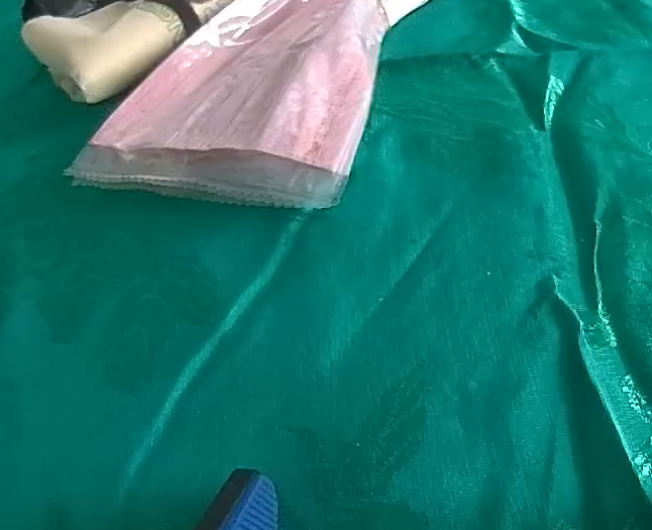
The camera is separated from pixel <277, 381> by 145 millimeters.
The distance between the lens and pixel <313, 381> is 143 millimeters.
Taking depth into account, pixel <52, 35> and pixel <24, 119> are 46 millimeters apart.
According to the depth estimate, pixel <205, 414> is 142 millimeters from the camera.
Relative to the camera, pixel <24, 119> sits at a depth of 274 millimeters.
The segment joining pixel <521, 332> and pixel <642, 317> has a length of 30 millimeters.
